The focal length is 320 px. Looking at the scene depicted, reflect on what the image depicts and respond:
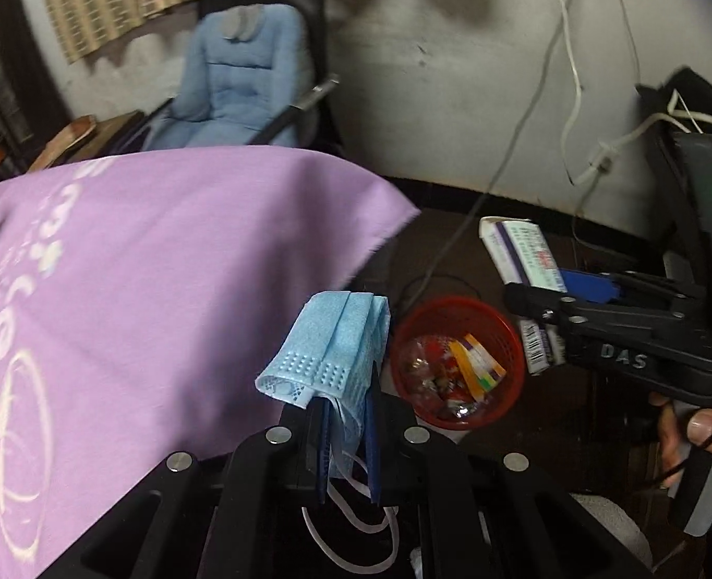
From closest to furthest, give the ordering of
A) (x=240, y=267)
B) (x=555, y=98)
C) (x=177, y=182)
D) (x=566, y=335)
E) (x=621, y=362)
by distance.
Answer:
(x=621, y=362), (x=566, y=335), (x=240, y=267), (x=177, y=182), (x=555, y=98)

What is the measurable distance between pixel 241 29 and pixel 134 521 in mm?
775

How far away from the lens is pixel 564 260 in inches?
39.03

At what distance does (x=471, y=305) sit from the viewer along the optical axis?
49.1 centimetres

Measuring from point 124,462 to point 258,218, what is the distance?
0.14m

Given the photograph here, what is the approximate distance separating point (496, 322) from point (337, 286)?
1.202 ft

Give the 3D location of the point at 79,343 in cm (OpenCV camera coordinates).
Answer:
(-16.0, 3.1, 13.3)

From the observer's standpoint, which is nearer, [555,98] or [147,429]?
[147,429]

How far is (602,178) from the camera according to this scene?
778 mm

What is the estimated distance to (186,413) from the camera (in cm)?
11.5

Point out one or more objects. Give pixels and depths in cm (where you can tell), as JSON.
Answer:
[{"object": "purple cloth", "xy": [139, 282], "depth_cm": 14.9}, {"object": "red mesh bin", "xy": [458, 363]}, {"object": "folded blue face mask", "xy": [329, 350], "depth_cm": 10.3}, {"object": "box", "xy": [523, 253], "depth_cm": 18.7}]

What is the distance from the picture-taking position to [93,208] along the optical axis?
19.4 centimetres

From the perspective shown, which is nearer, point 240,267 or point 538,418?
point 240,267

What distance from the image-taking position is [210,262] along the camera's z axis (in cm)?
14.9

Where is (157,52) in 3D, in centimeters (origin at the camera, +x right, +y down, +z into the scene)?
(-70.1, -85.1, 74.7)

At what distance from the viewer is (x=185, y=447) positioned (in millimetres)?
110

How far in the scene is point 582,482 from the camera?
24.70 inches

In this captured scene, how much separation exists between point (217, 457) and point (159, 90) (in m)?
1.39
